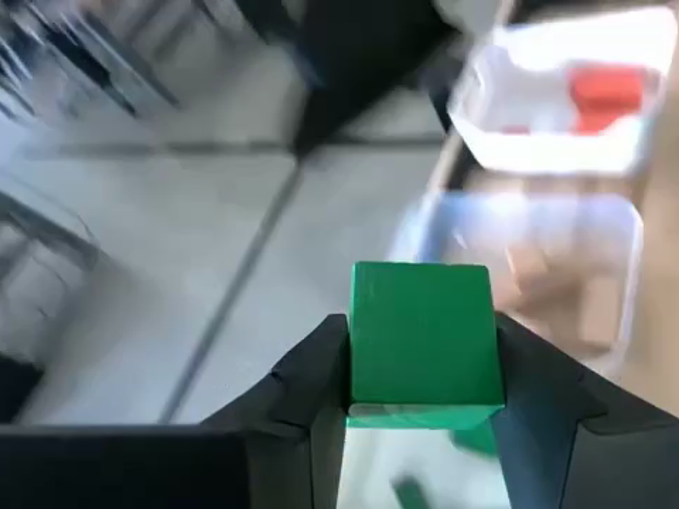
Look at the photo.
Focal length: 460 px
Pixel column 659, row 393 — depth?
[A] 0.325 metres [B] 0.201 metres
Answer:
[A] 0.325 metres
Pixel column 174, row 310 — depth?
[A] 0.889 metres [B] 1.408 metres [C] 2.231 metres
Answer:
[C] 2.231 metres
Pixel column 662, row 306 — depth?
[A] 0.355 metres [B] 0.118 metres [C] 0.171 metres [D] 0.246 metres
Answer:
[A] 0.355 metres
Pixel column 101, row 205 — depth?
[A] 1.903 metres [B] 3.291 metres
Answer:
[B] 3.291 metres
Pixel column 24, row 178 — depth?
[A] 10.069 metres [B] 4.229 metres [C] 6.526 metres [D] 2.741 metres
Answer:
[B] 4.229 metres
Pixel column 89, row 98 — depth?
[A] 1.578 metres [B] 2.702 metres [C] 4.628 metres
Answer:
[C] 4.628 metres
